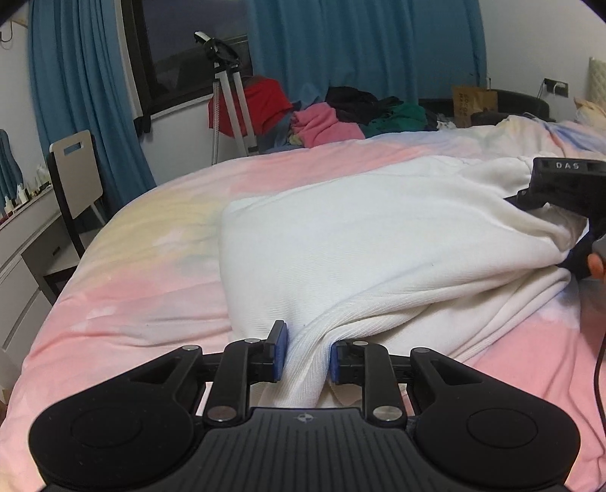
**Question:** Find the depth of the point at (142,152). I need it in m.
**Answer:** 1.53

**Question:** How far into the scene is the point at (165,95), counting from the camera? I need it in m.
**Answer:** 1.48

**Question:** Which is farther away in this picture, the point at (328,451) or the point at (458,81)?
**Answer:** point at (458,81)

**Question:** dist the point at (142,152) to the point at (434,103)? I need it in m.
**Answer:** 1.97

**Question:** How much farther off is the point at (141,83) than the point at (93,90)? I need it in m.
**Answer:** 0.22

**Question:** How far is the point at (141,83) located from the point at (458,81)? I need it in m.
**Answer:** 2.22

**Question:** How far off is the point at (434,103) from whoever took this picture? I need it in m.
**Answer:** 1.57

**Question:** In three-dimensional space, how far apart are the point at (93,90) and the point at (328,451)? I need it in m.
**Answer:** 2.06

